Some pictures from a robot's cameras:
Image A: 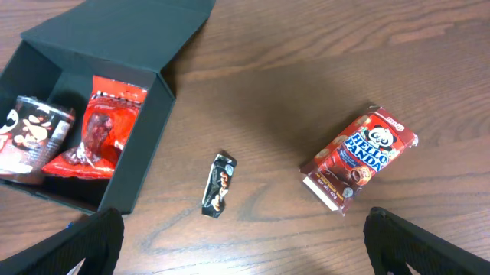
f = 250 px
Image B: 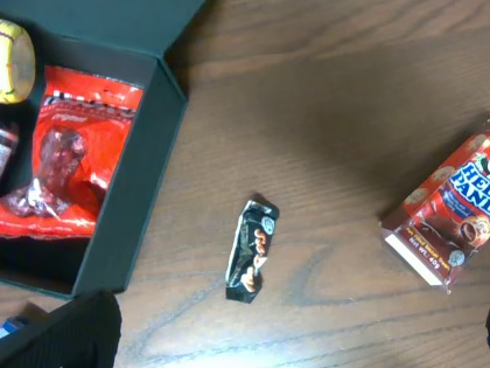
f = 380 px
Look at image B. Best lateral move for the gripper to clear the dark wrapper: right.
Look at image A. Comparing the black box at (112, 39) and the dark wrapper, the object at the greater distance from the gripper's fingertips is the black box.
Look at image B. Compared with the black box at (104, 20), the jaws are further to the right in the image.
